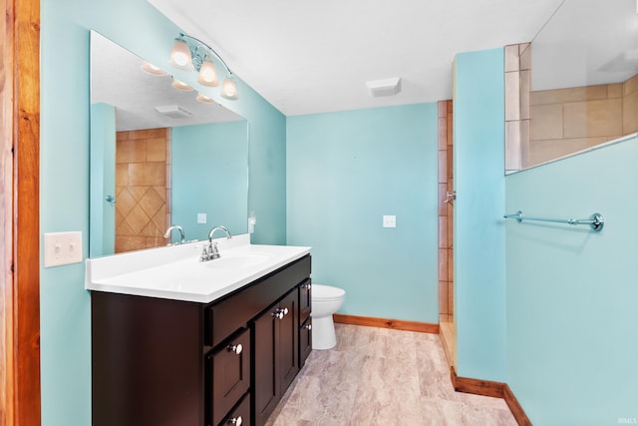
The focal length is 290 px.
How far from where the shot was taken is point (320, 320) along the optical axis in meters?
2.44

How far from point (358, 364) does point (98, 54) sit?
93.7 inches

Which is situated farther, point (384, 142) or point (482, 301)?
point (384, 142)

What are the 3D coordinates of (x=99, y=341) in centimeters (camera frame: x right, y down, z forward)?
(-88, 52, 116)

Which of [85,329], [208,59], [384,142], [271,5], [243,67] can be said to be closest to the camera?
[85,329]

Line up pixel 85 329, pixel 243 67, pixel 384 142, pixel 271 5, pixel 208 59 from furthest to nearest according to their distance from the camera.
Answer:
pixel 384 142 → pixel 243 67 → pixel 208 59 → pixel 271 5 → pixel 85 329

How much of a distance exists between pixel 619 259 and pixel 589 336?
336mm

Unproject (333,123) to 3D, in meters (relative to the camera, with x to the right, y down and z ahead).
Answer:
(0.15, -0.93, 2.99)

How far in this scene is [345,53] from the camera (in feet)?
6.27

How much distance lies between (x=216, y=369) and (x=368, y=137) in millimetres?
2429

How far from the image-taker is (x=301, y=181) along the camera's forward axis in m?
3.09

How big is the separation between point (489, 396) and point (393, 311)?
3.54 feet

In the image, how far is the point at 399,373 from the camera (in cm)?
207

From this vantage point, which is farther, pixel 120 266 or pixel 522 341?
pixel 522 341

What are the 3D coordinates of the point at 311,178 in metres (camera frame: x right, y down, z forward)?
(-0.08, -0.37, 3.06)

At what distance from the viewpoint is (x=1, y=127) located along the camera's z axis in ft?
3.04

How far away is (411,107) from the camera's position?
2.78 metres

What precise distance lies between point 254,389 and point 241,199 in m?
1.31

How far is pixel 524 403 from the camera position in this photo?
1.56 m

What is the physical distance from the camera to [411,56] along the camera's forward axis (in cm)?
196

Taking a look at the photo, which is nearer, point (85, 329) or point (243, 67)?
point (85, 329)

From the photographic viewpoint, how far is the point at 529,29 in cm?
164

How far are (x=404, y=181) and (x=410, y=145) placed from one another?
1.15ft
